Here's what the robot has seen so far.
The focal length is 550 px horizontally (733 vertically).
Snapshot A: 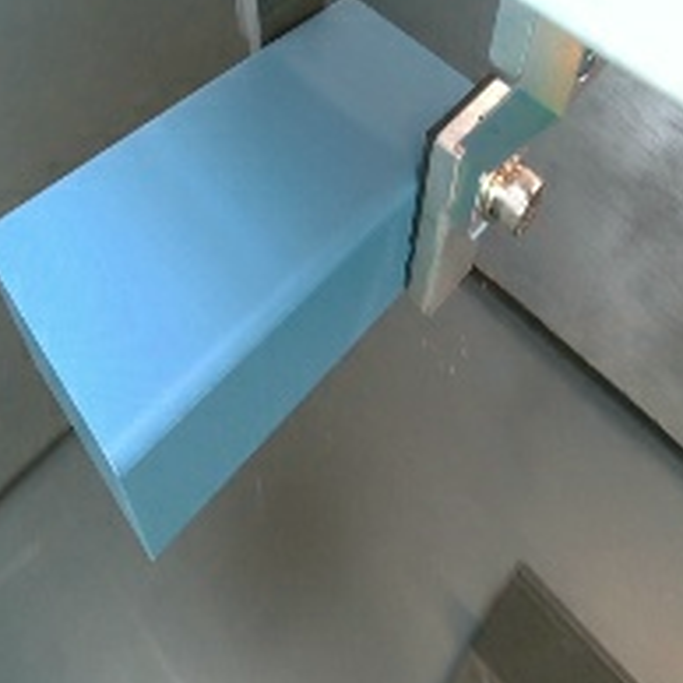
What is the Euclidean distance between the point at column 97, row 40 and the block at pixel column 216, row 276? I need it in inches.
9.1
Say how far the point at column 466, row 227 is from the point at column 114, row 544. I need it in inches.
8.9
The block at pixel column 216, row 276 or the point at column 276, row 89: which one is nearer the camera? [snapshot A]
block at pixel column 216, row 276
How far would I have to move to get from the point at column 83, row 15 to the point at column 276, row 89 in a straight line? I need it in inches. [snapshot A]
7.9
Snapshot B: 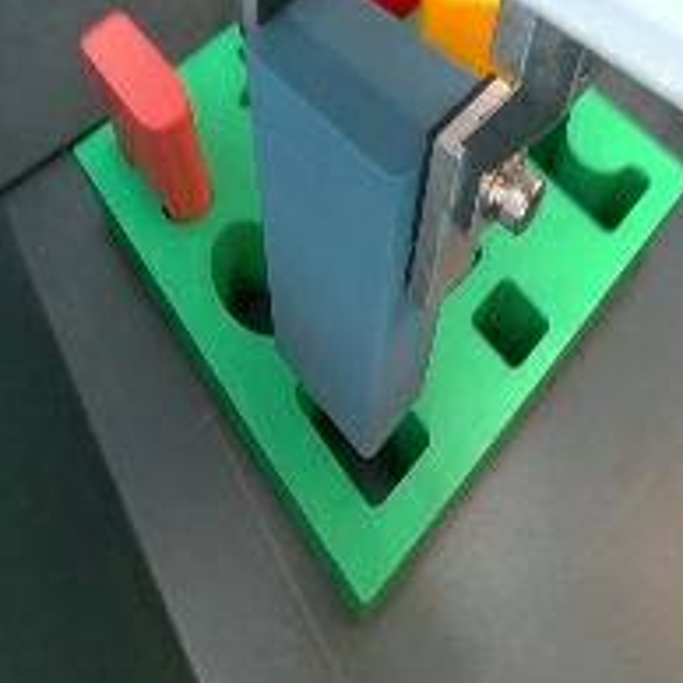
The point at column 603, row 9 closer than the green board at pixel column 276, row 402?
Yes.
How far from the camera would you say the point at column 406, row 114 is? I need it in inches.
4.8
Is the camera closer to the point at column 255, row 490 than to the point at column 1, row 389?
No.
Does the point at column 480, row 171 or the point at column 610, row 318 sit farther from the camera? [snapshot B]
point at column 610, row 318
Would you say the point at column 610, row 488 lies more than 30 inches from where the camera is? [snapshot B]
No.
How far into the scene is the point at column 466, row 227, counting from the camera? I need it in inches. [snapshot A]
5.1
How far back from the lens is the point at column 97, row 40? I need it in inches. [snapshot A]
11.1
